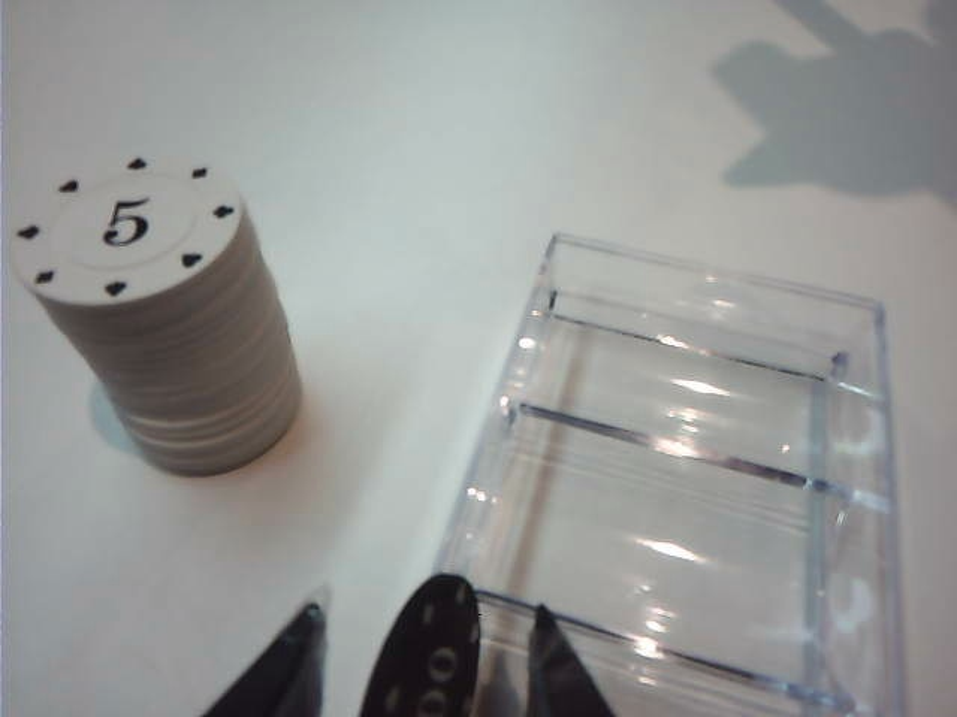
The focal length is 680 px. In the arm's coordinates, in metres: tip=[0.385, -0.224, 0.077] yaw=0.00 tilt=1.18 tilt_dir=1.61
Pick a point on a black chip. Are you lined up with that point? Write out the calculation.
Black chip: pixel (429, 663)
Spot straight below the gripper: (429, 641)
Error right in the picture: about 0.001 m
Error up in the picture: about -0.003 m
Picture right, in the arm's axes = (cos(yaw), sin(yaw)) = (cos(0.00), sin(0.00)) = (1.000, 0.000)
Picture up, in the arm's axes = (-sin(yaw), cos(yaw)) = (0.000, 1.000)
Move = error right * picture right + error up * picture up = 0.001 * (1.000, 0.000) + (-0.003) * (0.000, 1.000) = (0.001, -0.003) m
Target = tip + move = (0.385, -0.224) + (0.001, -0.003) = (0.386, -0.227) m
Distance to move = sqrt(0.001^2 + (-0.003)^2) = 0.003 m
Lined up (within 0.02 m)? 0.003 < 0.02, so yes
